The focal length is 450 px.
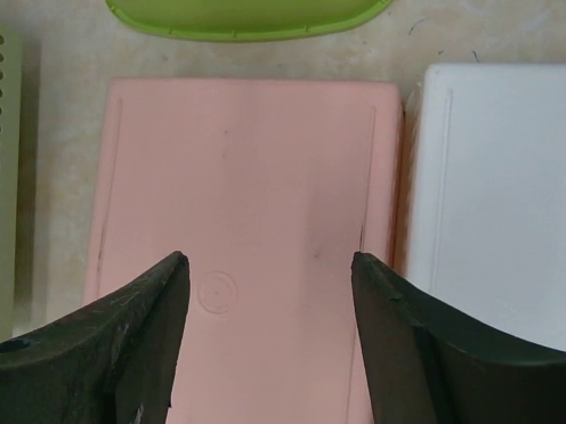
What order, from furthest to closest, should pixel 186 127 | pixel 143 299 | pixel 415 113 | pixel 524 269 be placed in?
pixel 186 127, pixel 415 113, pixel 524 269, pixel 143 299

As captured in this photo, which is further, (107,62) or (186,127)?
(107,62)

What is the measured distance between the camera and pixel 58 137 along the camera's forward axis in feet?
1.323

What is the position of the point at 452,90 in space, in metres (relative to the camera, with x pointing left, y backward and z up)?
(-0.092, -0.240, 0.066)

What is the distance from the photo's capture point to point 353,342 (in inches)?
9.76

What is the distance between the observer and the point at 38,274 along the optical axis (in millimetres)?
401

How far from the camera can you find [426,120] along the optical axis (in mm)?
243

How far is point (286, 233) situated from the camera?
26.0cm

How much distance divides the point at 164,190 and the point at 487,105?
7.62 inches

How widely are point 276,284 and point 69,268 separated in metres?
0.228

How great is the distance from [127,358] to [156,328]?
2.1 centimetres

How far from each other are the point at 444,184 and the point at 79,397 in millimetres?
213

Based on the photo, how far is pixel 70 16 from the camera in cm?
40.7

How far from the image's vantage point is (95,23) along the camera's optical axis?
1.313 ft

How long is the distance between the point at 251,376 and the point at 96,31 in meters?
0.331

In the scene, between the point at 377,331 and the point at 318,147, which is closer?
the point at 377,331

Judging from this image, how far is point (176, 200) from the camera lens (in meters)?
0.278

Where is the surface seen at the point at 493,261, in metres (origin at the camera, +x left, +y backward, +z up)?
(-0.109, -0.231, -0.026)

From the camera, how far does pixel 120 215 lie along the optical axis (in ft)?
0.942

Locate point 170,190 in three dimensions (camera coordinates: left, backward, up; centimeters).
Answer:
(7.0, -27.9, 1.3)

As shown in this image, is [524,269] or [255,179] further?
[255,179]

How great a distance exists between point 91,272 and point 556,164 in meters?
0.279

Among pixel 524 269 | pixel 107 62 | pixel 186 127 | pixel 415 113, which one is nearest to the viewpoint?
pixel 524 269
